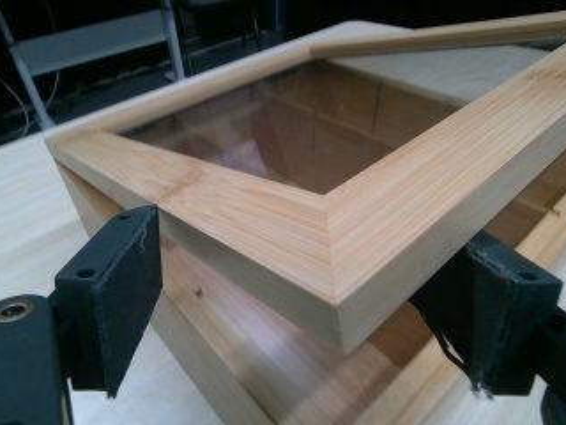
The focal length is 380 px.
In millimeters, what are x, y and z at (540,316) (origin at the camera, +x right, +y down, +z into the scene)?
(45, 18, 71)

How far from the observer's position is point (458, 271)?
0.083m

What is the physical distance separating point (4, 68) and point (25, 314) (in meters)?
2.180

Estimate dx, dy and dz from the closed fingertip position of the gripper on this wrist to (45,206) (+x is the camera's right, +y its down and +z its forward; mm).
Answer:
(-203, -12, 194)

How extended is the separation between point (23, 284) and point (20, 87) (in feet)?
6.690

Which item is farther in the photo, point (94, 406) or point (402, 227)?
point (94, 406)

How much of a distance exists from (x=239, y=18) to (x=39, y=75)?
137.2 cm

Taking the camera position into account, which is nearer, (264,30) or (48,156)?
(48,156)

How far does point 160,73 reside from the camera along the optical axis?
2.297 m

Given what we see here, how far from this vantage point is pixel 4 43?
149.6 centimetres

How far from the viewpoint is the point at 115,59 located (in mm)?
2168

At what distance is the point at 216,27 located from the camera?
2570mm

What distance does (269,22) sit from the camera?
2.683 m

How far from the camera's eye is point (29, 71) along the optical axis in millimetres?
1607

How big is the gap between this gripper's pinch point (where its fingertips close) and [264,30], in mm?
2937

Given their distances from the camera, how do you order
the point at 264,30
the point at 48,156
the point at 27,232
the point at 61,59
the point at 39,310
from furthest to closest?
the point at 264,30
the point at 61,59
the point at 48,156
the point at 27,232
the point at 39,310

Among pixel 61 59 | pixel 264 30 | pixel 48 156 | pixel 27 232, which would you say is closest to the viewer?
pixel 27 232

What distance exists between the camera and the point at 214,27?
2.566 meters

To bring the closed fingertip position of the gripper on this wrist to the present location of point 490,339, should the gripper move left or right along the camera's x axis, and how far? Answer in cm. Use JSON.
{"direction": "right", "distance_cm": 3.8}

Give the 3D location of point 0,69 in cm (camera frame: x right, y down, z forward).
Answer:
(-133.1, -67.4, 168.1)

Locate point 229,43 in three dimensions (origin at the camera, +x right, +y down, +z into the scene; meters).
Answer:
(-0.386, -1.197, 2.679)

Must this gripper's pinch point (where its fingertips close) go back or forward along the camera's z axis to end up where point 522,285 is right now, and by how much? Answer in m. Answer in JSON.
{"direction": "back", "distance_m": 0.043}

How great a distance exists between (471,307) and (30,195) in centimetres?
35.6

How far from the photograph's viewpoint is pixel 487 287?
0.247 feet

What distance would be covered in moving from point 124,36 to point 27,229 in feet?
6.277

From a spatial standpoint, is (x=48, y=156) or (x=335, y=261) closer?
(x=335, y=261)

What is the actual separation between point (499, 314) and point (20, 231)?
0.324m
